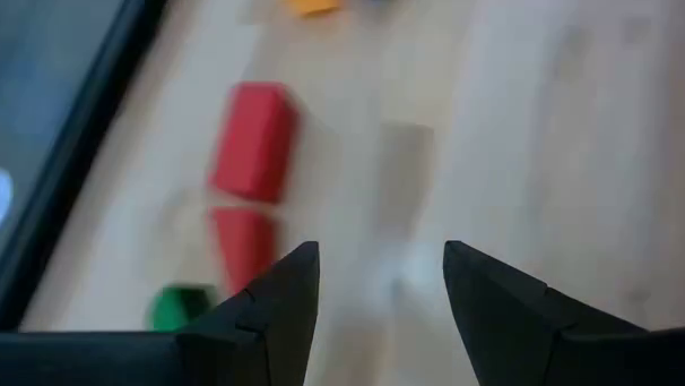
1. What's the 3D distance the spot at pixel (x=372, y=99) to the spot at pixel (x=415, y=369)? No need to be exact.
143 mm
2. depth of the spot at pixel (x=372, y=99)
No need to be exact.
211 mm
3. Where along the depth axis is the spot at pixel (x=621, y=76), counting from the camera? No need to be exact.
176 mm
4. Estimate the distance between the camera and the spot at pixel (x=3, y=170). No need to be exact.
289 mm
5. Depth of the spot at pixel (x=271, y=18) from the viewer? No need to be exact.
250 mm
